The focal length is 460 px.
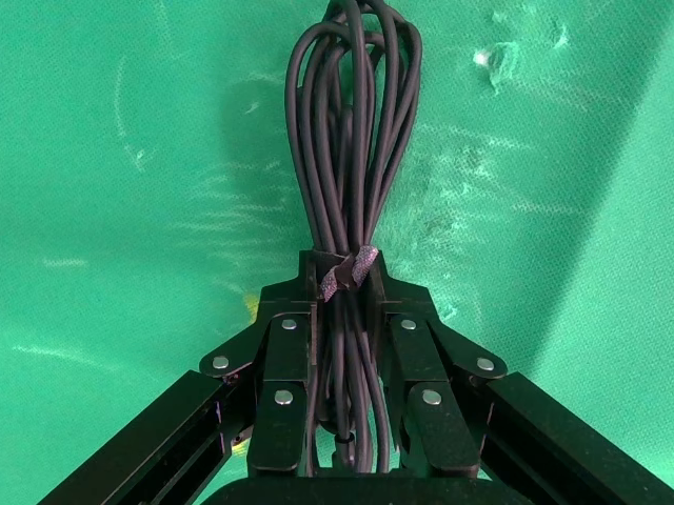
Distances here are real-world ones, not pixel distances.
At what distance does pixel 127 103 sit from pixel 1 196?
0.077 m

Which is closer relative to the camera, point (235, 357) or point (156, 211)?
point (235, 357)

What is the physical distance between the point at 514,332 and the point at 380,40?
0.419 ft

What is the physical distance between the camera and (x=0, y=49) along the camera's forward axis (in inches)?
7.39

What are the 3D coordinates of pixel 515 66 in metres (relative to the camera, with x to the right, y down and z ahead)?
(0.068, -0.071, 0.177)

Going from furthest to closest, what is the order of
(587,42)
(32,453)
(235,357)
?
(32,453) → (587,42) → (235,357)

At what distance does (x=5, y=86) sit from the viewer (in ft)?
0.625

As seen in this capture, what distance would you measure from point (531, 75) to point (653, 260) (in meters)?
0.089

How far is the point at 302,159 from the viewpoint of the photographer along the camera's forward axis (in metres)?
0.153

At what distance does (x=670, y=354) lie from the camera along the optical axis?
194 millimetres

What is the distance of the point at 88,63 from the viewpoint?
183 mm

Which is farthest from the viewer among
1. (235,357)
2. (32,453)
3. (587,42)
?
(32,453)

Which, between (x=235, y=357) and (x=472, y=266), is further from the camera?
(x=472, y=266)

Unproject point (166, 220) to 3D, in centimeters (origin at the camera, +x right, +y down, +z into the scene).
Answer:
(-7.3, -1.4, 19.2)

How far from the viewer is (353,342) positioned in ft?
0.496

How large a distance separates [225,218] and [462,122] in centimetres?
10.3

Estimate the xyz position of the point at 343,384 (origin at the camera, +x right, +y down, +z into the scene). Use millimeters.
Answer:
(2, 44, 153)

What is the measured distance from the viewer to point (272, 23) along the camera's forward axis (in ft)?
0.572

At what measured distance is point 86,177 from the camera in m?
0.192

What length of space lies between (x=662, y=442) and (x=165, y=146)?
0.802 feet

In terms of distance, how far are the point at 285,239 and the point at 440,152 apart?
0.234 feet

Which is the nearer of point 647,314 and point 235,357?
point 235,357

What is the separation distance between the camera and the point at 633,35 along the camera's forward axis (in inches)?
6.82
